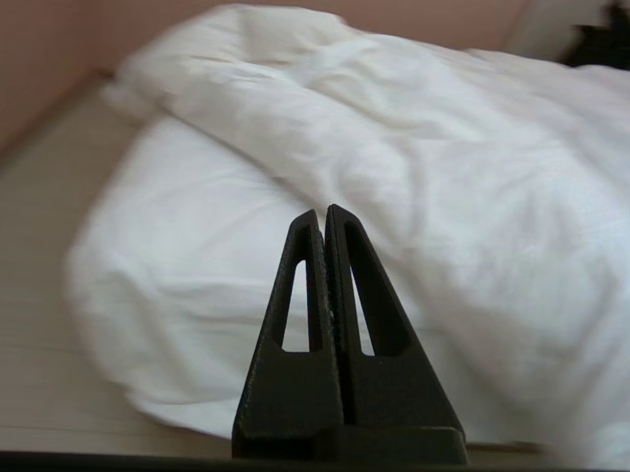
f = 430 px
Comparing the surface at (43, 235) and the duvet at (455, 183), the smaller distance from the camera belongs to the duvet at (455, 183).
